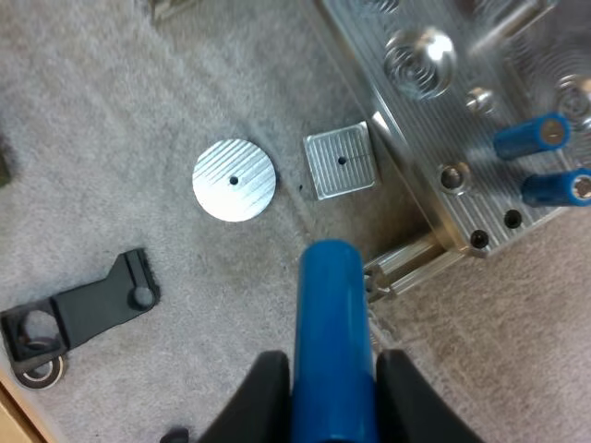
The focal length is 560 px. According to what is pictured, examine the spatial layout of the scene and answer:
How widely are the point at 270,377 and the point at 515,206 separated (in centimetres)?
26.1

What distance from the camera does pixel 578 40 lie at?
0.318m

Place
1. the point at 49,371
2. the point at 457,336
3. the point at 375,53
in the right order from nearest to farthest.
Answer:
the point at 375,53
the point at 49,371
the point at 457,336

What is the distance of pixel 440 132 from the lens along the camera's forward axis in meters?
0.313

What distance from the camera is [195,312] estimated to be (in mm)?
362

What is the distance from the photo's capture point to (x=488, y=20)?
315mm

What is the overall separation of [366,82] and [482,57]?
0.066m

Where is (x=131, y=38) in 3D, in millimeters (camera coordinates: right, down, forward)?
(-108, -121, 357)

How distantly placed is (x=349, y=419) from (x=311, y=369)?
0.044 feet

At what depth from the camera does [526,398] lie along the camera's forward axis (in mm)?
379

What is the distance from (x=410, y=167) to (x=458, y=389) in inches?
6.17

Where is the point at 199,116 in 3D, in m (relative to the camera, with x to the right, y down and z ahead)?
(-0.066, -0.073, 0.360)

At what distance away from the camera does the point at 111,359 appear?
14.14 inches

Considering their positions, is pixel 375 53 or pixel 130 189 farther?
pixel 130 189

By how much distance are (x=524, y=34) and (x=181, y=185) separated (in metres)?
0.221

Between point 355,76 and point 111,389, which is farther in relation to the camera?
point 111,389

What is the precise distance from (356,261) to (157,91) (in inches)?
10.55

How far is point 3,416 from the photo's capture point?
0.355 m

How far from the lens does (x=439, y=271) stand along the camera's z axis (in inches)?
13.79

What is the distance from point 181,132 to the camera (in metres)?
0.360

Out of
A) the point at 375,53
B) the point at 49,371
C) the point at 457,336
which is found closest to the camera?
the point at 375,53

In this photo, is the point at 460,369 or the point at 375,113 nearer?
the point at 375,113

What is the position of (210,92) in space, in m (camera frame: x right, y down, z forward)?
(-0.059, -0.088, 0.360)
